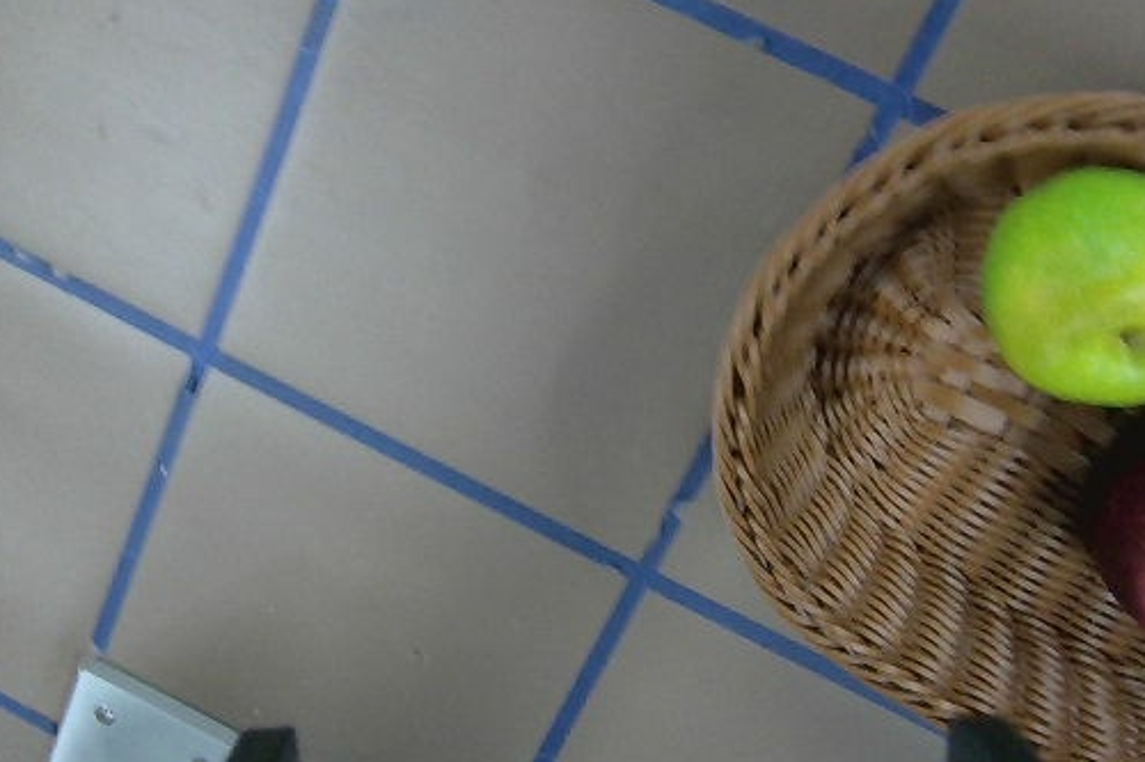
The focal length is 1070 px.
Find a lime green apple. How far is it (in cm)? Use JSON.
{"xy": [1116, 294], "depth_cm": 35.1}
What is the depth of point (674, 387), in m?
0.48
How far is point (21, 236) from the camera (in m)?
0.53
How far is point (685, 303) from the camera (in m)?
0.47
